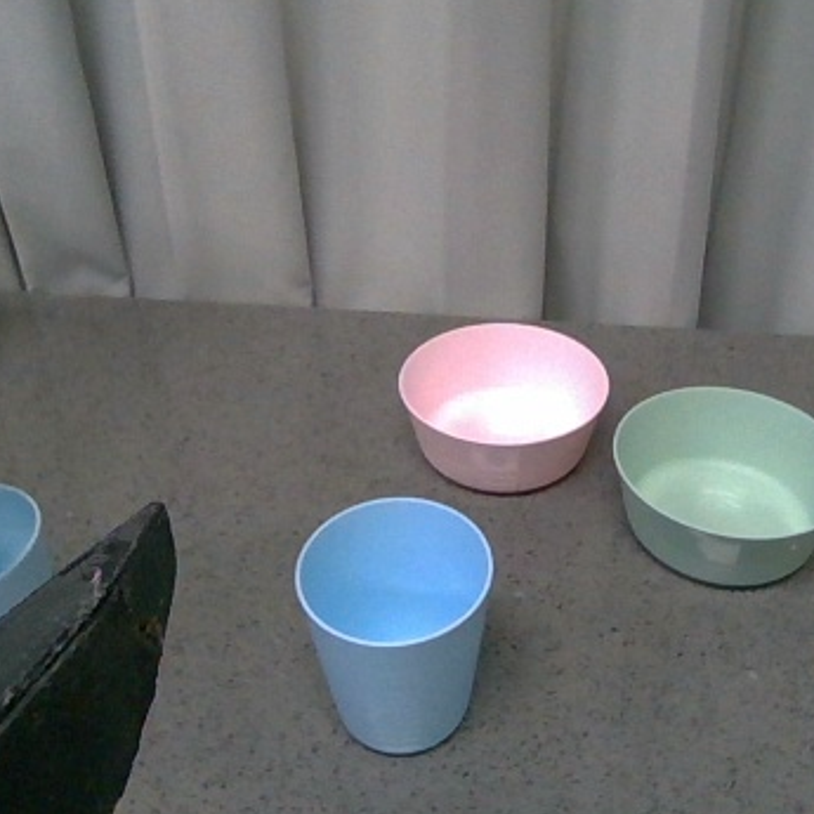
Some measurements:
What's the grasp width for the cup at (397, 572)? 7 centimeters
